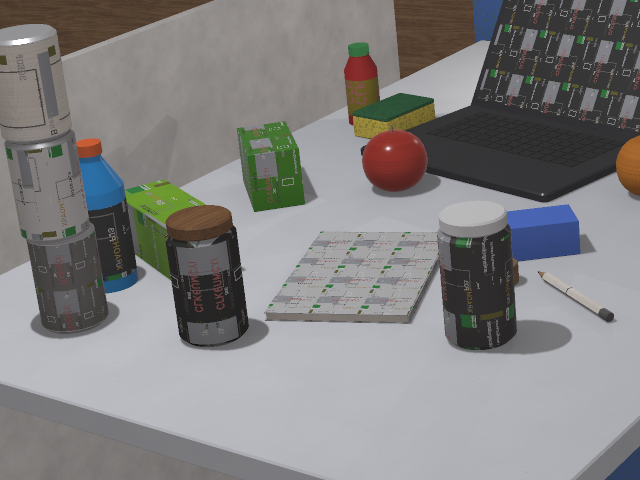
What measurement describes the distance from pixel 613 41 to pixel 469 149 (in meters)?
0.25

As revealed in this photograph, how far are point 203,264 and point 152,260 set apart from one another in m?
0.27

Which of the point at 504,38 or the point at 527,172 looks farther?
the point at 504,38

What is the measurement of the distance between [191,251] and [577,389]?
0.41 metres

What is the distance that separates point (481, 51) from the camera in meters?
2.63

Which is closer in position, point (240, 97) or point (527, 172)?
point (527, 172)

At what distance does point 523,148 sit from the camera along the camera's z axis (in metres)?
2.12

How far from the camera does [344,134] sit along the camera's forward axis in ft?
7.52

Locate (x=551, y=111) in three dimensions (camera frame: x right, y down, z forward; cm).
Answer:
(32.2, -17.9, 221.6)

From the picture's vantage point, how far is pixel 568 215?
1.80 metres

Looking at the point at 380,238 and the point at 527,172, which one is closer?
the point at 380,238

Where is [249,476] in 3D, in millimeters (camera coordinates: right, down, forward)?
(-64, 215, 1450)

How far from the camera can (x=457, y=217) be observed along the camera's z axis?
1.56m

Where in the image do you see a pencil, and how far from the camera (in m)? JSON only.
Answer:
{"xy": [577, 296], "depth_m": 1.667}

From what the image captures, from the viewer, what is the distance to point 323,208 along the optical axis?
2.02m

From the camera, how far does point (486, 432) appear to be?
4.706 feet

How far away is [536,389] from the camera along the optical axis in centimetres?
150.2

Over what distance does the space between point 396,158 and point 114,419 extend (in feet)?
2.00
